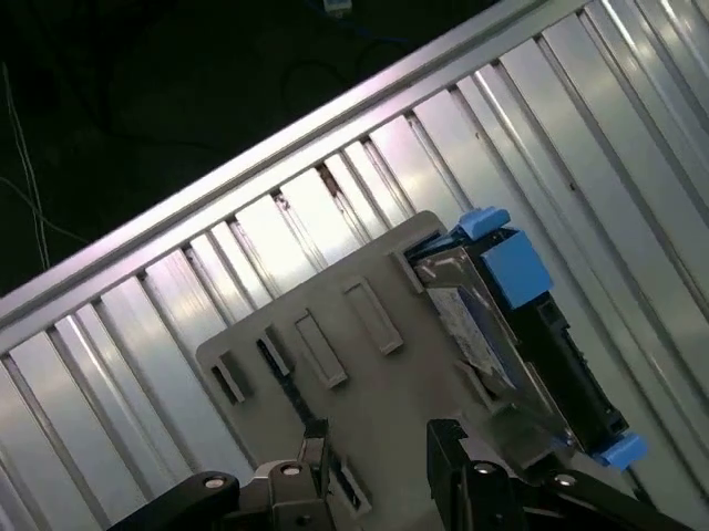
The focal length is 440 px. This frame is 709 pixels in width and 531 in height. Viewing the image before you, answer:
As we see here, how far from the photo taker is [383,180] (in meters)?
0.339

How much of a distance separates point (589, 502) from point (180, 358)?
29.7cm

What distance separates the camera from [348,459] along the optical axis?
1.057 ft

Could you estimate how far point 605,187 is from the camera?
33.9 centimetres

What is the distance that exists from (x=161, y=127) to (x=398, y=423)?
1.120 meters

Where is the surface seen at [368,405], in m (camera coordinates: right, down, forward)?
(0.012, 0.100, 0.324)

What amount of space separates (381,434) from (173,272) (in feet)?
0.649

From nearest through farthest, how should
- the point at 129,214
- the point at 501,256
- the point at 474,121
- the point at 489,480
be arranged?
the point at 489,480 < the point at 501,256 < the point at 474,121 < the point at 129,214

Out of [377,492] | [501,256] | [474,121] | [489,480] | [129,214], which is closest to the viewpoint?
[489,480]

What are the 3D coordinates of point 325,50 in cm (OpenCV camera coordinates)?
(-7.1, -59.1, 117.3)

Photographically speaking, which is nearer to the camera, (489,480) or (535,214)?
(489,480)

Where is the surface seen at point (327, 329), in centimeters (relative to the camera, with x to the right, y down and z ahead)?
(-1.8, 4.3, 32.4)

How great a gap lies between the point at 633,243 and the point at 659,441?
6.05 inches

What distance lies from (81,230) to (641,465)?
1285mm

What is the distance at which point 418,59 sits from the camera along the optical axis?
1.111ft

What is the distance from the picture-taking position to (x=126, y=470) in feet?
1.076

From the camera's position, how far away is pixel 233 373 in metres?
0.306

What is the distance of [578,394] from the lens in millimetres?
180

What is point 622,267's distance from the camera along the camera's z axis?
0.338 m

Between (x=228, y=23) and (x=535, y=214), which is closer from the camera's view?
(x=535, y=214)

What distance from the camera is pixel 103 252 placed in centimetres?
33.2

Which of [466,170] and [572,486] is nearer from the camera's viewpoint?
[572,486]

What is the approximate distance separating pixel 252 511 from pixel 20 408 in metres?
0.323
